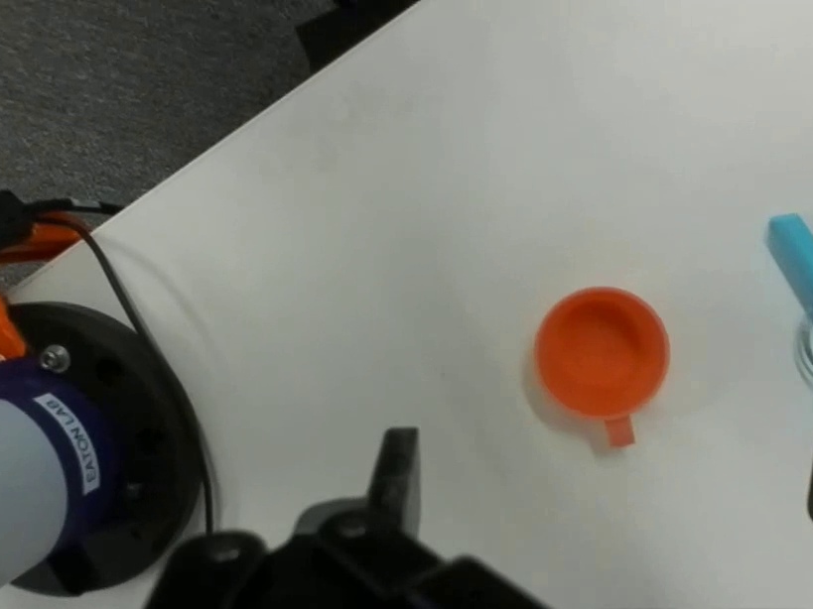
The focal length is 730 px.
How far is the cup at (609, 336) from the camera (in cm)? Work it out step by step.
Physical span ≈ 6.2 cm
Edge pixels: (571, 415), (631, 292)
Span in pixels = sqrt((631 - 571)^2 + (415 - 292)^2) = 137 px
Depth = focal length * physical span / span in pixels = 730 * 6.2 / 137 = 33.0 cm
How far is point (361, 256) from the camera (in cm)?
35.4
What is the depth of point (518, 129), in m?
0.335
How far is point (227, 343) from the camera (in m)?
0.371
